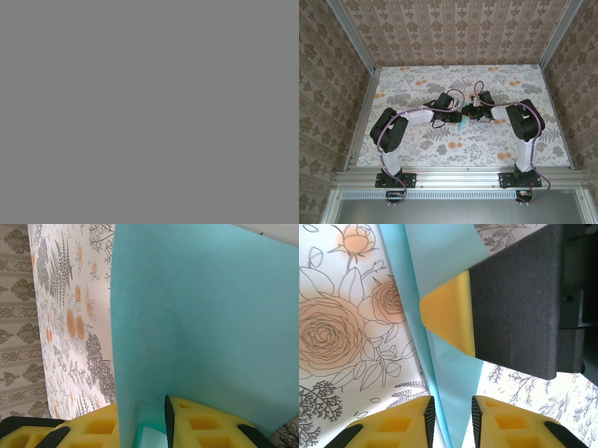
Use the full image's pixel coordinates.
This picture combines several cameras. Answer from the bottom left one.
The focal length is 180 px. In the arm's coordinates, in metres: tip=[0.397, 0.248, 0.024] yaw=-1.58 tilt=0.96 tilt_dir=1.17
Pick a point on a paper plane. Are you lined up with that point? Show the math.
Paper plane: pixel (201, 317)
Where the gripper would land if lowered vertically: (153, 405)
Gap right in the image ≈ 0.022 m
Gap up in the image ≈ 0.044 m
Image right, in the arm's axes = (cos(yaw), sin(yaw)) = (cos(-1.58), sin(-1.58)) = (-0.009, -1.000)
Image up, in the arm's axes = (-sin(yaw), cos(yaw)) = (1.000, -0.009)
Move = gap right * image right + gap up * image up = 0.022 * (-0.009, -1.000) + 0.044 * (1.000, -0.009) = (0.044, -0.022) m
Target = tip + move = (0.397, 0.248) + (0.044, -0.022) = (0.441, 0.226) m
Length of the move = sqrt(0.044^2 + (-0.022)^2) = 0.049 m
Lined up (within 0.02 m)? 0.049 >= 0.02, so no
